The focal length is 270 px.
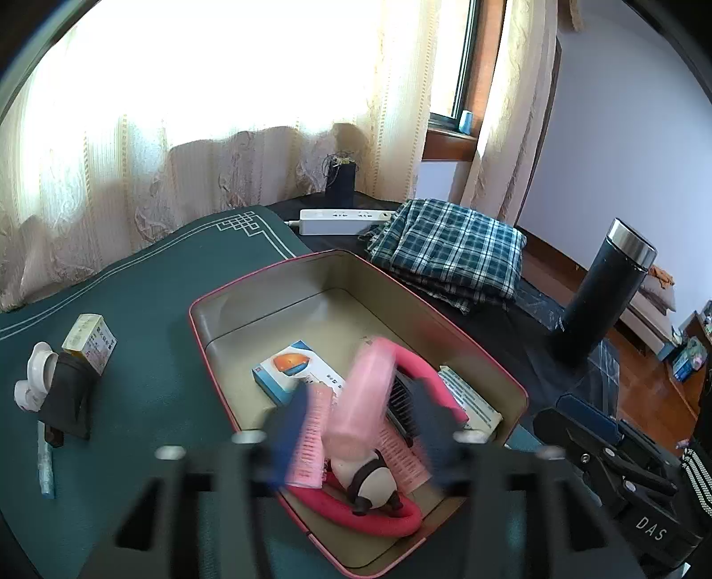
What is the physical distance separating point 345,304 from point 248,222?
0.791ft

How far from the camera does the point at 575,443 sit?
9.1 cm

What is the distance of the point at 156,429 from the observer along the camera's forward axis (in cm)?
17.4

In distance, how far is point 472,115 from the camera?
0.865m

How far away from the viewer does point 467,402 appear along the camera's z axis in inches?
8.19

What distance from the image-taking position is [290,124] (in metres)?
0.419

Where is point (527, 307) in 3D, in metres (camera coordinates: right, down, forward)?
(0.255, -0.008, 0.360)

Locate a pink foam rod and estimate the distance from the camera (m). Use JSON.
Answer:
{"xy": [349, 517], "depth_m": 0.133}

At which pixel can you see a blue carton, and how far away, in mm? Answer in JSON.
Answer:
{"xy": [289, 370], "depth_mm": 219}

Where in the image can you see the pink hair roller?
(363, 397)

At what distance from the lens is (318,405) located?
0.171m

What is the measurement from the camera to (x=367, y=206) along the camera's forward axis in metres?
0.527

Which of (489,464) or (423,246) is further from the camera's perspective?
(423,246)

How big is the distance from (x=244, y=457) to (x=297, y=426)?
0.023 m

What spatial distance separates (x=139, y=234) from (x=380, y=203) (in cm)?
47.4

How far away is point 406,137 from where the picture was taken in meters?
0.478

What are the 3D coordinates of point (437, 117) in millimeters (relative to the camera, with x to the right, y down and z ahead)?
(315, -789, 873)

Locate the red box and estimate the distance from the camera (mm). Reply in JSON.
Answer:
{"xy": [485, 356], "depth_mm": 202}

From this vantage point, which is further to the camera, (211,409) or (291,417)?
(211,409)

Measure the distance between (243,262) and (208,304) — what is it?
0.147 metres

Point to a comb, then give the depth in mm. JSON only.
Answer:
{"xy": [401, 401], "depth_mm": 181}
